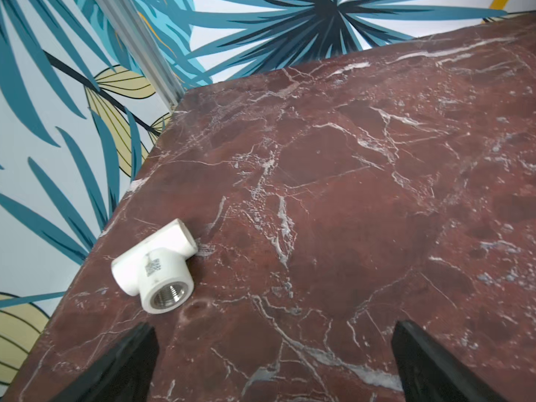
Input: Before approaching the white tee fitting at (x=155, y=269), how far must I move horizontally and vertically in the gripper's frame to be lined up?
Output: 90 mm to the left, 48 mm down
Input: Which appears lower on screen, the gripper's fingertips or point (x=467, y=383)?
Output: point (x=467, y=383)
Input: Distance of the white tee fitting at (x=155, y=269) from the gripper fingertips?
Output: 131 mm
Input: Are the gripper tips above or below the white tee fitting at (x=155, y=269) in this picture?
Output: below
